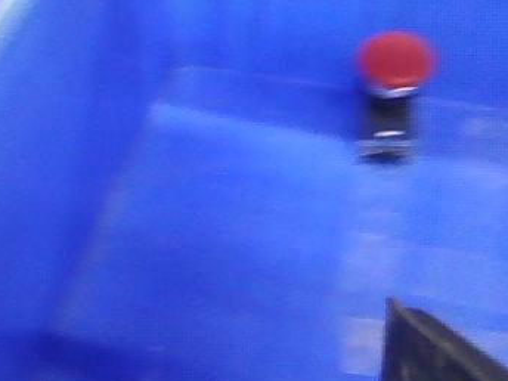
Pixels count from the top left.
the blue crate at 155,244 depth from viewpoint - 43.1 cm.
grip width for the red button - 3.7 cm.
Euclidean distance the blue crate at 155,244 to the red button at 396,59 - 16.9 cm.
